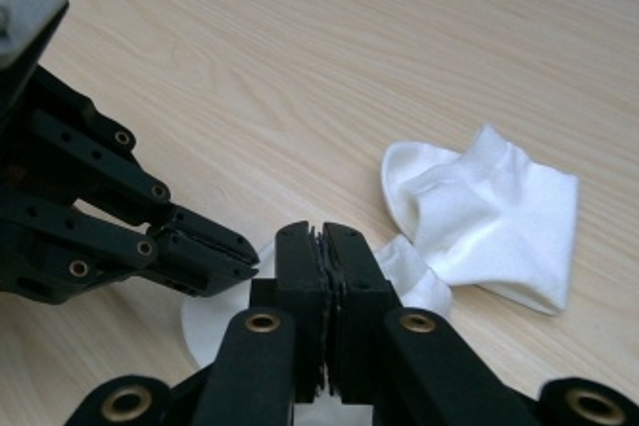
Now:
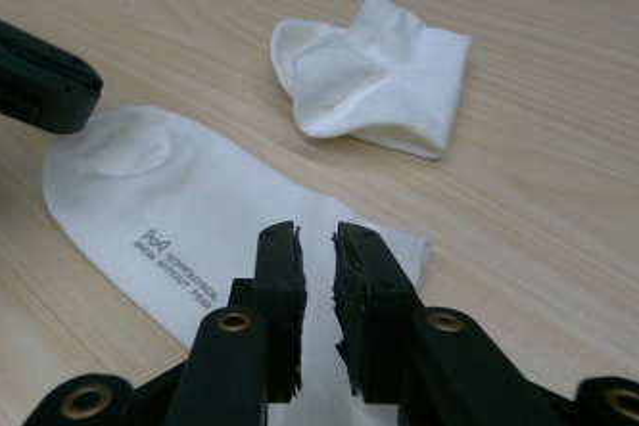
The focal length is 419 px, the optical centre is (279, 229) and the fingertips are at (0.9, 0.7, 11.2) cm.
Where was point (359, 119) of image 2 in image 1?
[480, 271]
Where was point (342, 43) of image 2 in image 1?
[457, 180]
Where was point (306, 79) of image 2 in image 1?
[429, 224]
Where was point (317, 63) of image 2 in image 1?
[440, 207]
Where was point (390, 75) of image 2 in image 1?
[502, 218]
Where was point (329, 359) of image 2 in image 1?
out of view
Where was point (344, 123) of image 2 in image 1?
[461, 271]
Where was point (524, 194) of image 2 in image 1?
out of view
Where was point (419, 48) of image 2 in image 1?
[528, 188]
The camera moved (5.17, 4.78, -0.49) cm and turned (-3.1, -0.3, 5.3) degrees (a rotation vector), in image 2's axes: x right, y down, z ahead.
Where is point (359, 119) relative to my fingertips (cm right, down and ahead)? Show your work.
Same point in image 1: (480, 271)
Lens distortion: small
With the camera's turn undone = (480, 271) rotated by (3.1, 0.3, -5.3) degrees = (484, 230)
Shift in x = 484 - 359 = 125 px
Pixels from centre = 484 - 279 = 205 px
Depth = (focal length · move right - pixels from centre · move ahead) / shift = (419 · 5.17 - 205 · (-0.49)) / 125 = (2166.23 - (-100.45)) / 125 = 2266.68 / 125 = 18.1 cm
Right of the camera = (x - centre x) · depth / focal length = (359 - 279) · 18.1 / 419 = 3.5 cm
Down from the camera = (y - centre y) · depth / focal length = (119 - 229) · 18.1 / 419 = -4.8 cm
Offset = (right, down, depth) - fingertips = (3.5, -4.8, 18.1) - (0.9, 0.7, 11.2) = (2.6, -5.5, 6.9) cm
Is that point where the fingertips would close? no
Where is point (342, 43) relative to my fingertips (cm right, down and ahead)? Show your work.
Same point in image 1: (457, 180)
Lens distortion: small
With the camera's turn undone = (457, 180) rotated by (3.1, 0.3, -5.3) degrees = (455, 140)
Shift in x = 455 - 342 = 113 px
Pixels from centre = 455 - 279 = 176 px
Depth = (focal length · move right - pixels from centre · move ahead) / shift = (419 · 5.17 - 176 · (-0.49)) / 113 = (2166.23 - (-86.24)) / 113 = 2252.47 / 113 = 19.9 cm
Right of the camera = (x - centre x) · depth / focal length = (342 - 279) · 19.9 / 419 = 3.0 cm
Down from the camera = (y - centre y) · depth / focal length = (43 - 229) · 19.9 / 419 = -8.8 cm
Offset = (right, down, depth) - fingertips = (3.0, -8.8, 19.9) - (0.9, 0.7, 11.2) = (2.1, -9.5, 8.7) cm
Is that point where the fingertips would close? no
